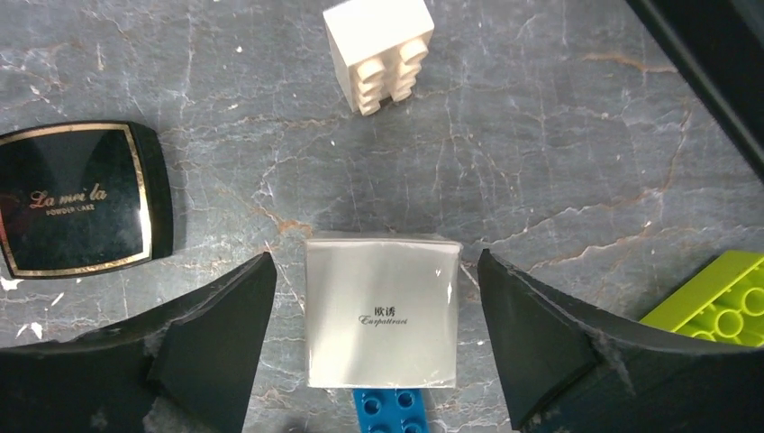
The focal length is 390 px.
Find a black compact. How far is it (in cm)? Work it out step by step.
Pixel: (86, 202)
Edge pixels: (79, 123), (89, 273)
Span in the image = sqrt((89 - 79)**2 + (273 - 123)**2) = 150 px
Physical span ~ 6.5 cm
Depth = focal length * physical span / span in the image = 390 * 6.5 / 150 = 16.9 cm
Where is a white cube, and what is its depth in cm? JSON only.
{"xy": [377, 29], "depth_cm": 12.4}
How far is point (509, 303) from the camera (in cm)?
11.4
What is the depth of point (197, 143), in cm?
18.5
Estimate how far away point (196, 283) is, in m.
0.187
